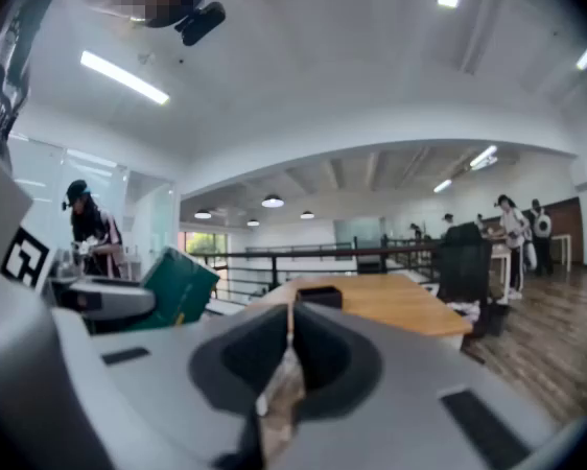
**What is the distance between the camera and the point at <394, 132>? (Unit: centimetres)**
142 cm.

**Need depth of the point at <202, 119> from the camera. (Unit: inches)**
102 in.

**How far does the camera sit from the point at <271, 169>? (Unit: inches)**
82 in.

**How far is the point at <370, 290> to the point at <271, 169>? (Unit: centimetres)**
190 cm.

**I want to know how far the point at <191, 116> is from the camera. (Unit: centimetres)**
236 cm.

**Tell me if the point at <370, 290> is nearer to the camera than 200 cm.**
Yes.

